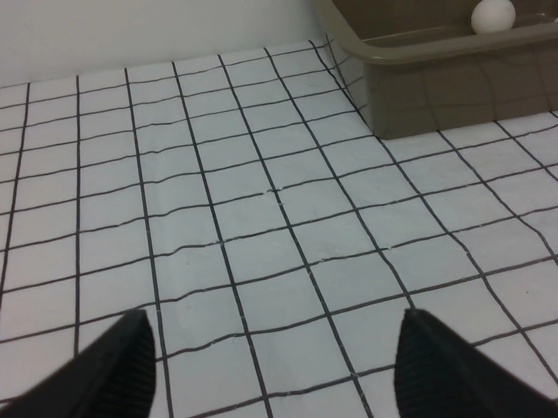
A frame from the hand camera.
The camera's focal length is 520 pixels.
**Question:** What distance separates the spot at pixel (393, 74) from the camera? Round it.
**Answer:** 37 centimeters

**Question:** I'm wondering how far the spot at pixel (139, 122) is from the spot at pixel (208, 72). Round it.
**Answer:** 10 centimeters

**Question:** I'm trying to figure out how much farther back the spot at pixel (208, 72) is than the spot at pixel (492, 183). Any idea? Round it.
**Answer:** 15 centimeters

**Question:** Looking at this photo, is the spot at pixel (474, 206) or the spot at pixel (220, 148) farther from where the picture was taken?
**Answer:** The spot at pixel (220, 148)

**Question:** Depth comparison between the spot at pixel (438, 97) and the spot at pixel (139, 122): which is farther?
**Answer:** The spot at pixel (139, 122)

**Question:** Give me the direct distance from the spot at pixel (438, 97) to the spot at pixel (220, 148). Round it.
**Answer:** 18 centimeters

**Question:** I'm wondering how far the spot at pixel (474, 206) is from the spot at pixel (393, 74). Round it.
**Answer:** 11 centimeters

